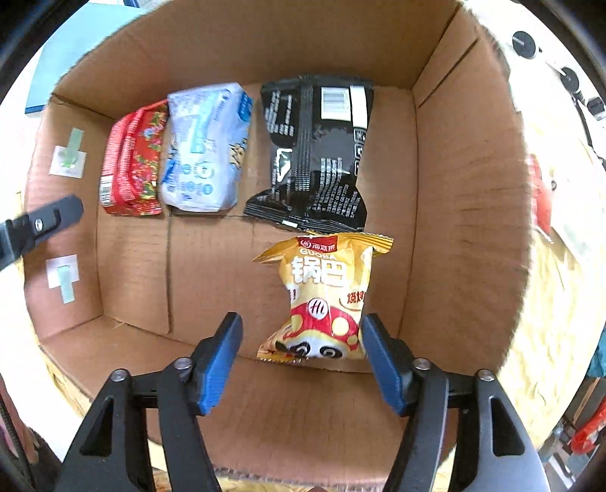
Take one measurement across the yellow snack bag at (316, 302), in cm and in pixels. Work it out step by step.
True span: about 7.0 cm
Edge pixels: (309, 360), (325, 235)
Span in pixels = sqrt((325 - 309)^2 + (360 - 235)^2) = 126 px
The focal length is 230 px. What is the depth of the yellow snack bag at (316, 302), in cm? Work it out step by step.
Depth = focal length * true span / span in pixels = 230 * 7.0 / 126 = 12.8 cm
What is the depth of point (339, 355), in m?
0.12
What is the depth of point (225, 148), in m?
0.14
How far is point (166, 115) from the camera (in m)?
0.15
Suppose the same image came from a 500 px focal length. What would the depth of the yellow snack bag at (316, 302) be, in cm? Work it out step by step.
Depth = focal length * true span / span in pixels = 500 * 7.0 / 126 = 27.8 cm
